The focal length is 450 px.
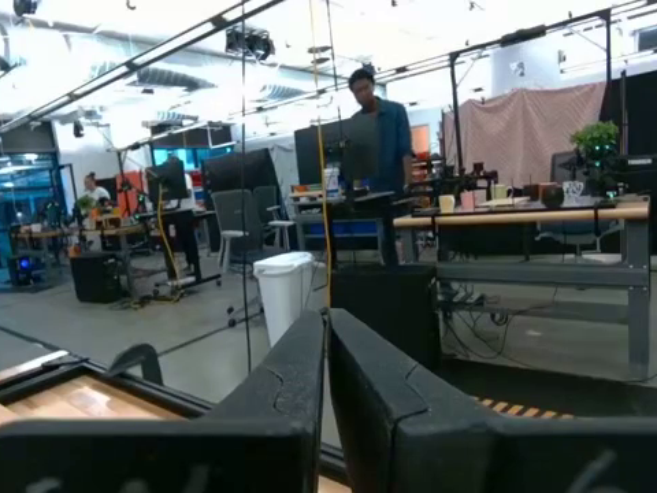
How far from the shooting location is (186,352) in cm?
311.5

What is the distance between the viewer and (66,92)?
4.68m

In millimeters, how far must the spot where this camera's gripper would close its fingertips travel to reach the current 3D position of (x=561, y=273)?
2486

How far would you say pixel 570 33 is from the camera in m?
4.22

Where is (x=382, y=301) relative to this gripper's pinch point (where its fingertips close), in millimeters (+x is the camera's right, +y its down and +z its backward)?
(290, 287, -2367)

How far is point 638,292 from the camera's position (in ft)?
7.37

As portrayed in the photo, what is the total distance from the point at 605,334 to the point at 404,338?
1222 millimetres

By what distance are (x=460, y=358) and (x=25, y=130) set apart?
5.82 meters

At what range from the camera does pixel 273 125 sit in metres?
5.42

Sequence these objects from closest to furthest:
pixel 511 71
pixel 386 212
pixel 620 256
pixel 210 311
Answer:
pixel 620 256
pixel 386 212
pixel 210 311
pixel 511 71

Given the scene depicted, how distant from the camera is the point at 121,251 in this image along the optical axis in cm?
492.3

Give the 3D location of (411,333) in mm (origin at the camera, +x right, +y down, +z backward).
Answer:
(442, 473, -2450)

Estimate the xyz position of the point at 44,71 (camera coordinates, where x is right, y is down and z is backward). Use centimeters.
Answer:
(-311.6, -192.0, -454.4)

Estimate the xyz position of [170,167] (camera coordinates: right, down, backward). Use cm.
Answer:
(-169.8, -84.3, -459.2)

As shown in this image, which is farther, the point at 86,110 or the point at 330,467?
the point at 86,110

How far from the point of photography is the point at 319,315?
10.1 centimetres

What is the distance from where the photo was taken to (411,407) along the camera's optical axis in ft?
0.20

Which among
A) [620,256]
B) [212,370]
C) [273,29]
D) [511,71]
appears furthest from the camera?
[273,29]

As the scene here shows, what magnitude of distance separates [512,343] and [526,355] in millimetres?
175

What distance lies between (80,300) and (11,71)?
8.539ft

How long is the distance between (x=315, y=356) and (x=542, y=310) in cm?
299.8

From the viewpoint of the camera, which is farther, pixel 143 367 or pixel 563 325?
pixel 563 325

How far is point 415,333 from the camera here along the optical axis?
8.019ft

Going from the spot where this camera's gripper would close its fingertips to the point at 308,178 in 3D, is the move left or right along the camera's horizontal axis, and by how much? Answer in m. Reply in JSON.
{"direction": "left", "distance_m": 0.154}

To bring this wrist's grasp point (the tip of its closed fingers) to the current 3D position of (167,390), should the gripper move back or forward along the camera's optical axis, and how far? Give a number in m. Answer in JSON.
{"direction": "forward", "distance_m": 0.500}

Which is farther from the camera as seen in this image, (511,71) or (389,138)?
(511,71)

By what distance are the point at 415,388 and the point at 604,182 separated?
261.6 cm
